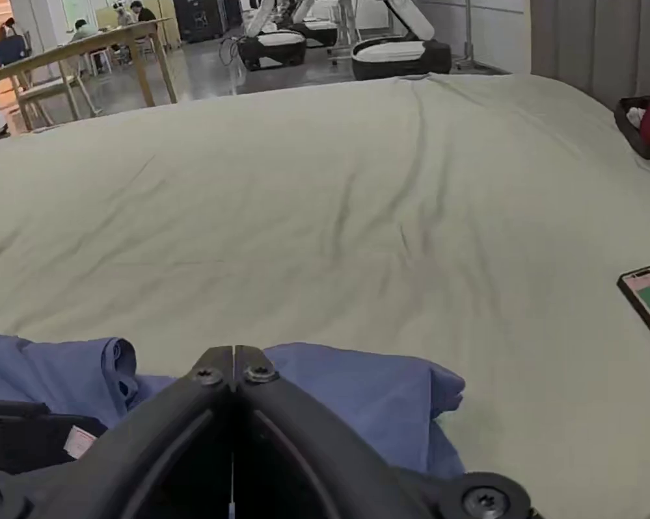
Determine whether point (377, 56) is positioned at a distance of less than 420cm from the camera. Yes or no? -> Yes.
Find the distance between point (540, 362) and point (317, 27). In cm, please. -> Roughly 481.2cm in a straight line.
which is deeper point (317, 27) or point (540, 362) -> Point (317, 27).
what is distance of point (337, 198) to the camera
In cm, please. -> Estimated at 49.7cm.
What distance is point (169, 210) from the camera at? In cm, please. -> Looks like 49.0cm.
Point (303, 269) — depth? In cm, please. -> The depth is 38.9cm.
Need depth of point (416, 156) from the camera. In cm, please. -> Looks like 58.8cm.
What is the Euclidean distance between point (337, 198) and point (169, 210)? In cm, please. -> They're about 23.9cm apart.
